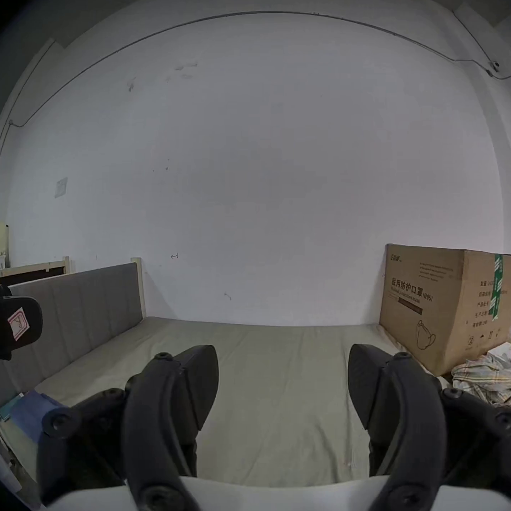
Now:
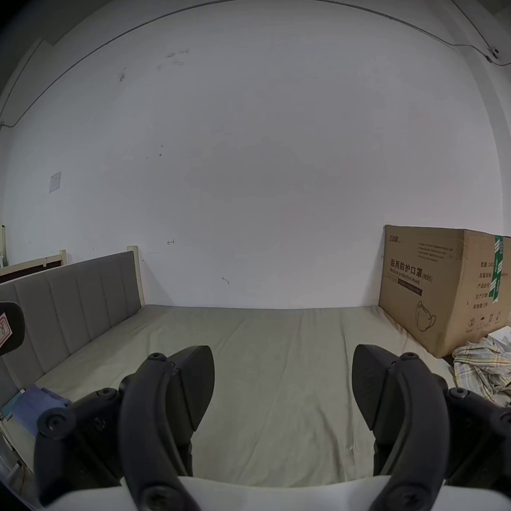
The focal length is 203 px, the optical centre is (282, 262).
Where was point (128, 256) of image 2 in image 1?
[131, 267]
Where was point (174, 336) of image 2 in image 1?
[175, 349]
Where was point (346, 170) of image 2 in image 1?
[350, 190]
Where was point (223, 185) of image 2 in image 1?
[228, 201]
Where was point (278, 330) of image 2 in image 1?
[279, 347]
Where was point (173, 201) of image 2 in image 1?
[178, 215]
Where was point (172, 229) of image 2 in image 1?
[177, 243]
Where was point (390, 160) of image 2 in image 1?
[393, 179]
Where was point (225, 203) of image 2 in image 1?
[230, 219]
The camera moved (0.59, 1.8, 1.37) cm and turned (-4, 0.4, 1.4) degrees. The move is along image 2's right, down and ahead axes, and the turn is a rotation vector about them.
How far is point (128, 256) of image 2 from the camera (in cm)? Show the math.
Same point in image 1: (131, 267)
Lens distortion: too large to triangulate
Depth ≈ 95.7 cm
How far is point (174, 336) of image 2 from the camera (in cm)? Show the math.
Same point in image 1: (175, 349)
Lens distortion: too large to triangulate
Depth ≈ 77.0 cm
